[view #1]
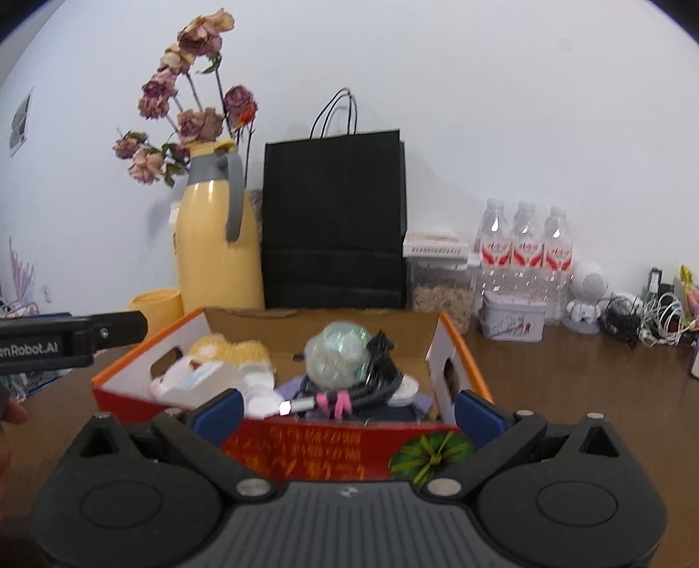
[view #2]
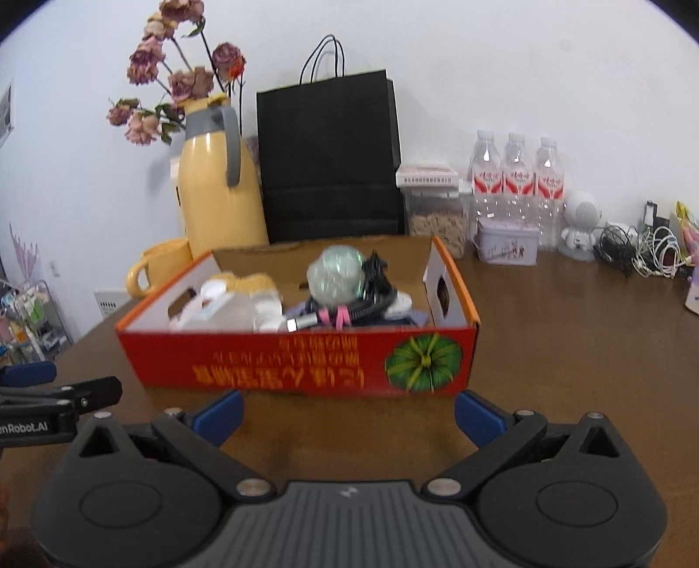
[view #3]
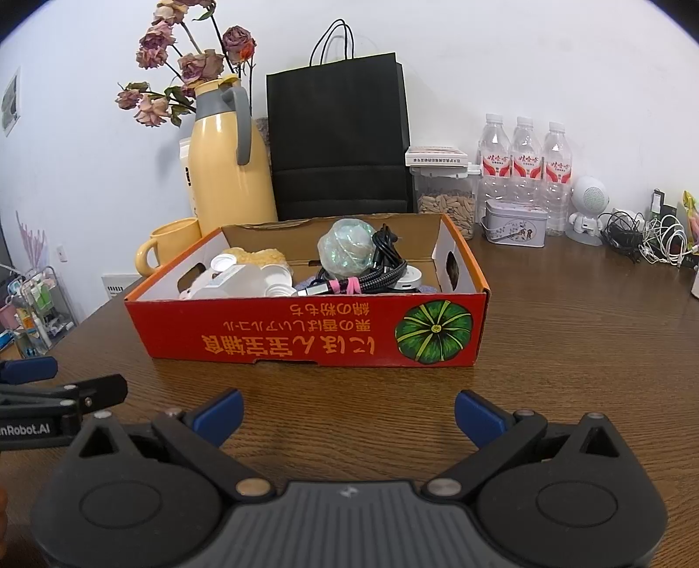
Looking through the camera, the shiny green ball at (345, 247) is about 28.3 cm away.
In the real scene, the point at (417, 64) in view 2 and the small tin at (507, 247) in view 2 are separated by 38.8 cm, point to point.
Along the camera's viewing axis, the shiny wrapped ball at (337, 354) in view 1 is 25.3 cm out.
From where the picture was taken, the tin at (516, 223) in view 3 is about 46.8 cm away.
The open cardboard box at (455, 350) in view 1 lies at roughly 30.6 cm from the camera.
